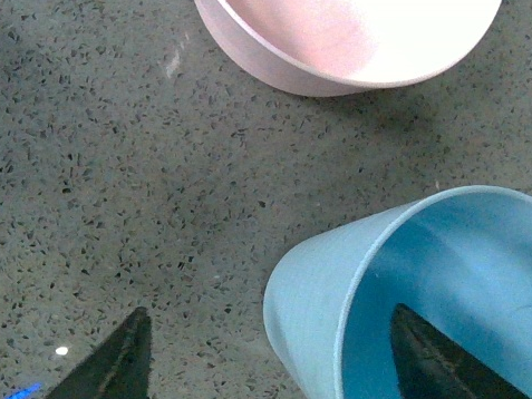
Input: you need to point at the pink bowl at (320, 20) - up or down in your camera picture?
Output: The gripper, to aim squarely at the pink bowl, must move in the image up.
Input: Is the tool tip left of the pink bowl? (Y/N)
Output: Y
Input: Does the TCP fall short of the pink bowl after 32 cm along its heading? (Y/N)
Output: N
